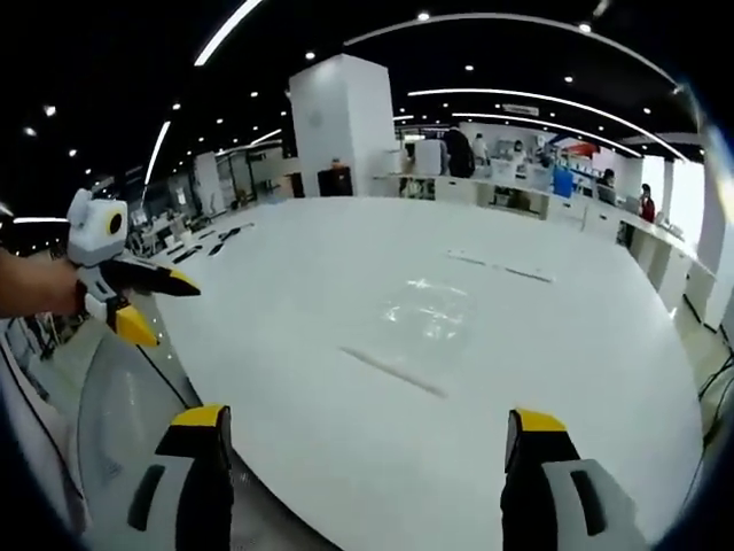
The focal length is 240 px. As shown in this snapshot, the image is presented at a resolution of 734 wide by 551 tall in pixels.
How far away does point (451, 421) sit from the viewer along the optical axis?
0.744ft

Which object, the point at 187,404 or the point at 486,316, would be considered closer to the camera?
the point at 187,404

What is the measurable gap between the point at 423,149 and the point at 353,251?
7.243ft

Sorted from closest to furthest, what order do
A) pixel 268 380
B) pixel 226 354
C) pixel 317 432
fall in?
1. pixel 317 432
2. pixel 268 380
3. pixel 226 354

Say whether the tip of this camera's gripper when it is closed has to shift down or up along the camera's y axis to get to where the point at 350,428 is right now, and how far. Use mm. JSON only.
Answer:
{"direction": "down", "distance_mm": 88}

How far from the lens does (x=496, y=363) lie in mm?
284

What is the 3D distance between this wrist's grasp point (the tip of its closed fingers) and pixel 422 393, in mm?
159

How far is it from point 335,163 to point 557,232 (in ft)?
8.589

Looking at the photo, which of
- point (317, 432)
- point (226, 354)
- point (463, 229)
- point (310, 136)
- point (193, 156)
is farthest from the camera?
point (193, 156)

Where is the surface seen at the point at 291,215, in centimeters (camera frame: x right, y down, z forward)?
(-38.9, -41.4, 115.4)

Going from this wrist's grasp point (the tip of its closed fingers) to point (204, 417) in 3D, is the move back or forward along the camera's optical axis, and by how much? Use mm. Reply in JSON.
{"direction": "back", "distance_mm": 53}

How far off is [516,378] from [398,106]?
6395 mm

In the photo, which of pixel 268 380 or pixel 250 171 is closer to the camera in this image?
pixel 268 380

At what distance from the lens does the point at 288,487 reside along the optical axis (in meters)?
0.175

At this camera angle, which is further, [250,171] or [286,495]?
[250,171]

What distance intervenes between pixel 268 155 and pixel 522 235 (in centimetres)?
648.6

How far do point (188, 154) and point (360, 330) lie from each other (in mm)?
6496

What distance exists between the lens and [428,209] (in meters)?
0.968

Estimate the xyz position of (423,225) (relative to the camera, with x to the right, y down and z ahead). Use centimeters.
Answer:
(18.8, -23.8, 78.0)

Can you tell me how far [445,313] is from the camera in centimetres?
38.5

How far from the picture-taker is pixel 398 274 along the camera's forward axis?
1.667 feet

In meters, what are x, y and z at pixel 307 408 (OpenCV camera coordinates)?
(-0.071, 0.133, 0.261)

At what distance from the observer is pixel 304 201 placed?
1484mm

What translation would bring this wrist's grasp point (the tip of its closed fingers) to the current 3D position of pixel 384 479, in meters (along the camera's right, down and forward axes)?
(0.005, 0.119, 0.055)

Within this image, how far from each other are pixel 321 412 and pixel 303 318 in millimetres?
193

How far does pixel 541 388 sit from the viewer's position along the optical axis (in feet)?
0.764

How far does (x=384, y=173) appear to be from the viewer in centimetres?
257.9
